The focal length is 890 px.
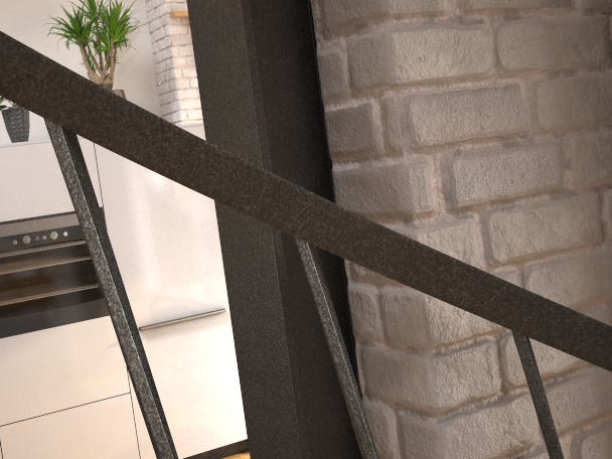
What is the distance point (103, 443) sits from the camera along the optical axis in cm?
485

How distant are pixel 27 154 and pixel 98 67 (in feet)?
2.85

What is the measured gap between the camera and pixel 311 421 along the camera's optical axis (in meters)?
1.08

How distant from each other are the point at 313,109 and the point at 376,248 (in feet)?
0.96

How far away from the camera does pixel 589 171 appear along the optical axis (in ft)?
3.65

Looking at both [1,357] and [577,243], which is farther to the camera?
[1,357]

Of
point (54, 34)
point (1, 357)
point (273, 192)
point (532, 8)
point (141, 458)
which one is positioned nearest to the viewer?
point (273, 192)

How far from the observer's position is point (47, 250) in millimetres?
4687

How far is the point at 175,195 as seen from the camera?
16.7 ft

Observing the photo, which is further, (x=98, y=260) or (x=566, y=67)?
(x=566, y=67)

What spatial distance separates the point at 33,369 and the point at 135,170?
4.00 feet

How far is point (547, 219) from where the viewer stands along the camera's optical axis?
107 cm

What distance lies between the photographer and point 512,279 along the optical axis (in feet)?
3.42

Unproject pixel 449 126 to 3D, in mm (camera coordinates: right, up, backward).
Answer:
(157, 114, -992)

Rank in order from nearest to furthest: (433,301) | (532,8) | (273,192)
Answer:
(273,192), (433,301), (532,8)

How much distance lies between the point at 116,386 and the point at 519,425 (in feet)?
13.5

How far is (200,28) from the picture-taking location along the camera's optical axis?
1058 mm

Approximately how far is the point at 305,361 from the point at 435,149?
0.30m

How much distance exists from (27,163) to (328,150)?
12.6 ft

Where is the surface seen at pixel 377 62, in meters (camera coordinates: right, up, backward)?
(0.08, 0.18, -0.97)

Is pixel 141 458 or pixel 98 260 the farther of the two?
pixel 141 458

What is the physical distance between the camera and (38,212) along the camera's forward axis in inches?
184

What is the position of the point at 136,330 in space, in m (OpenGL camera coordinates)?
(-0.15, -0.09, -0.76)
